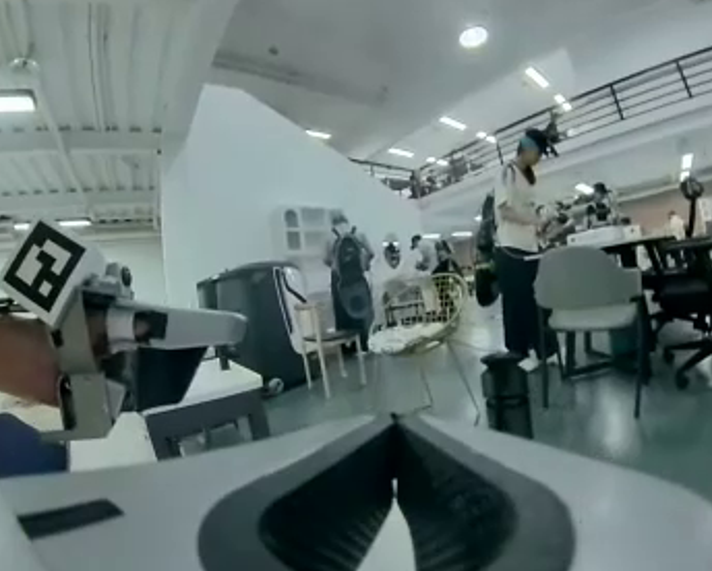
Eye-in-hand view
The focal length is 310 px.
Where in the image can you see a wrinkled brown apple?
Not in the image.
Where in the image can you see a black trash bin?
(506, 398)
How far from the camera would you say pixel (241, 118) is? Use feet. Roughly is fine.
12
